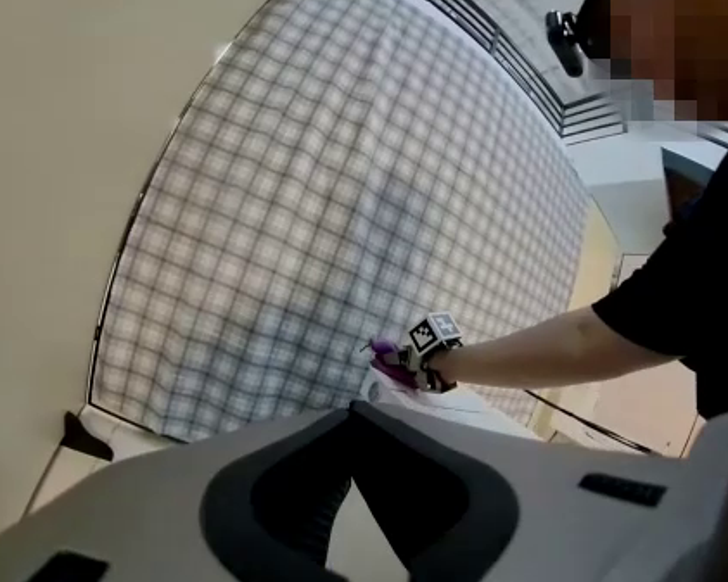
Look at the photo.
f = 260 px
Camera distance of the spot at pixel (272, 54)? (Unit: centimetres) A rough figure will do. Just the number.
57
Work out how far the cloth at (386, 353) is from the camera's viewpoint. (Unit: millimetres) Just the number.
622
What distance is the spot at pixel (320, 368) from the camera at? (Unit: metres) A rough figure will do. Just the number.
0.73
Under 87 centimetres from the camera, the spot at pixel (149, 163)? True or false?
true
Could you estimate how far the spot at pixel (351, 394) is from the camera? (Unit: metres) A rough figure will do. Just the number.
0.77
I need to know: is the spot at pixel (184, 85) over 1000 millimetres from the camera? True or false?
false
